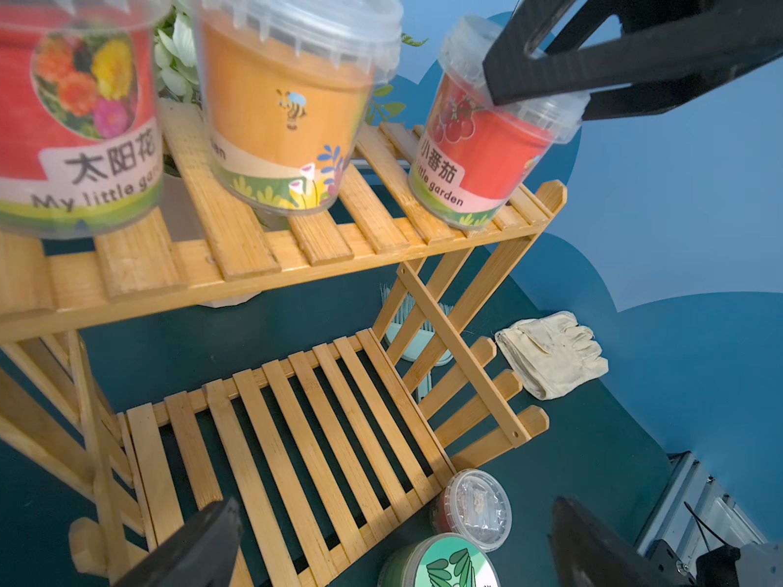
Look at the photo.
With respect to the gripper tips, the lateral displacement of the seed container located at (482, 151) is 39 millimeters right.
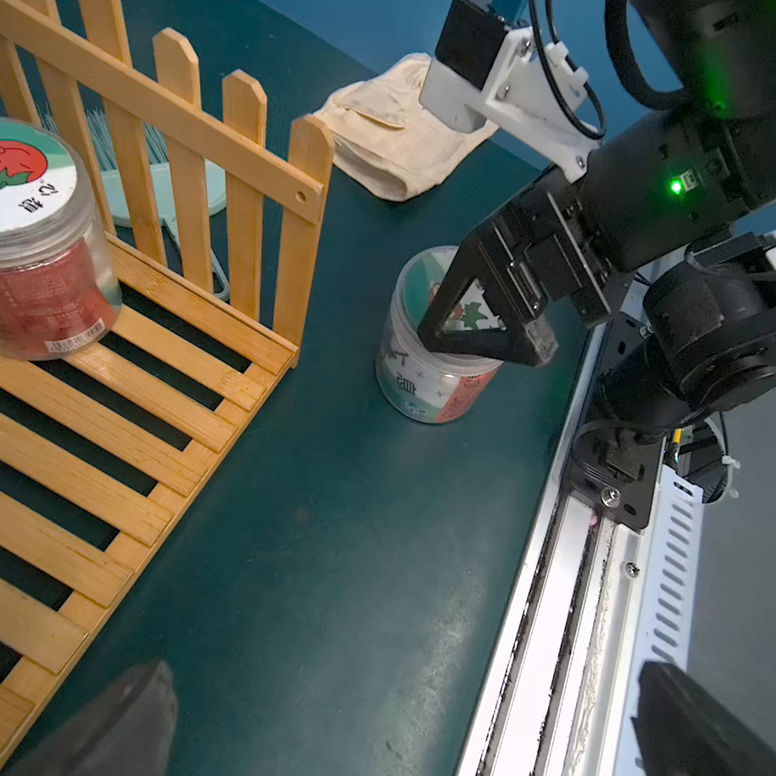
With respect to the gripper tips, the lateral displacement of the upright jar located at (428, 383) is 16 millimeters right.
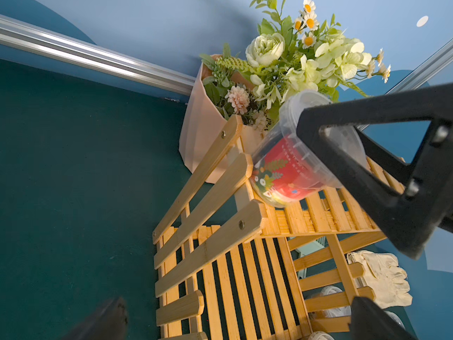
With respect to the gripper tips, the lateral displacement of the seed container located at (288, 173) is 34 millimeters right.
